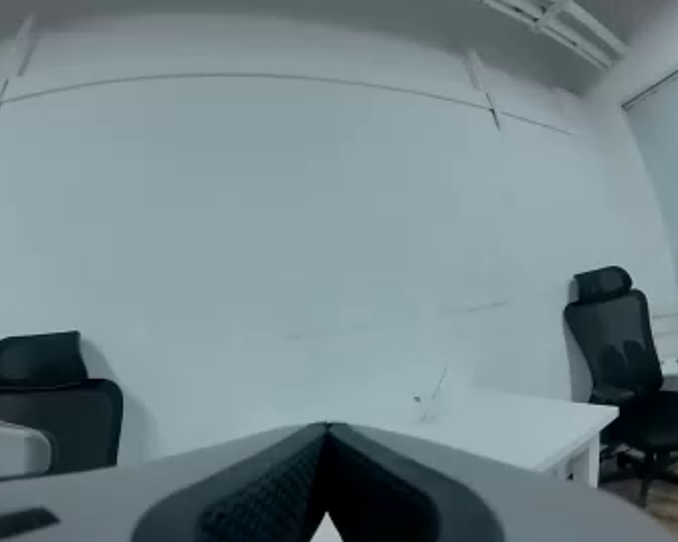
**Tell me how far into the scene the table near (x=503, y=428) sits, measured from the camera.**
69 cm

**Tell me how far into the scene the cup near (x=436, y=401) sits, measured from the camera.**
82 cm

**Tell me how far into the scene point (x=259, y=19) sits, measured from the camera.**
127 cm

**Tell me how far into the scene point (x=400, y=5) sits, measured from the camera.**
164 cm

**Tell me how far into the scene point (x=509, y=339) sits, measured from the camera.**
126 cm

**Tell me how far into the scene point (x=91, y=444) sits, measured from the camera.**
65 cm

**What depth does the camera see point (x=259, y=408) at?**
92 cm

